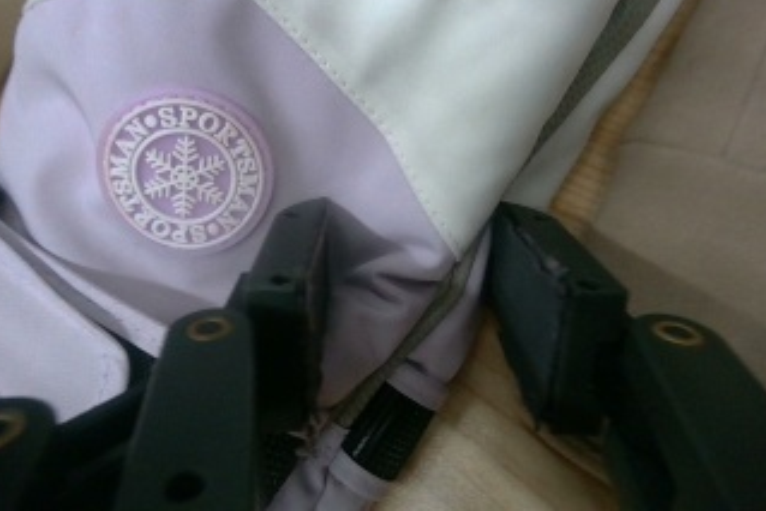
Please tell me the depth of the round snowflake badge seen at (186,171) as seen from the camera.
Approx. 9.7 cm
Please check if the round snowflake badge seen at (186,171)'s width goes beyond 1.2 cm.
Yes
